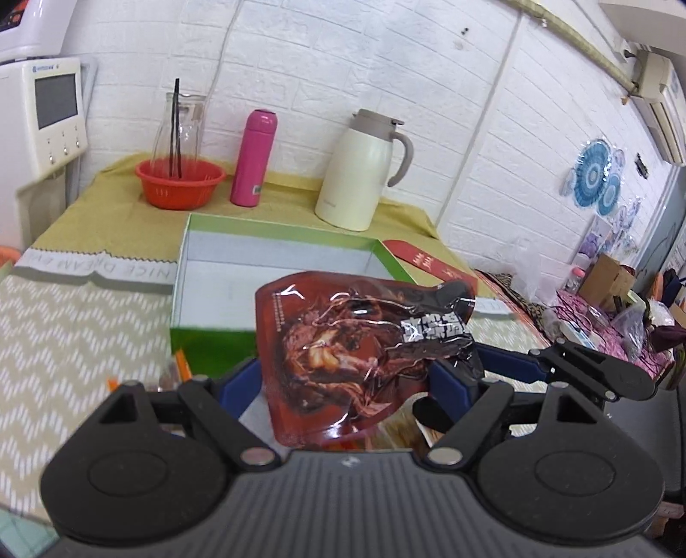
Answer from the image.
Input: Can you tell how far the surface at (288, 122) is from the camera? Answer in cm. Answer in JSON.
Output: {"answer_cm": 63.2}
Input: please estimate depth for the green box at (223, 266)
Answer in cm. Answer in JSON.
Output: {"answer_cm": 41.0}
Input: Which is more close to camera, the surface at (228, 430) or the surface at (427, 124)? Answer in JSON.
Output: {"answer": "surface at (228, 430)"}
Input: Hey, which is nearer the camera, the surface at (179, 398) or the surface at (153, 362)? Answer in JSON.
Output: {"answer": "surface at (179, 398)"}
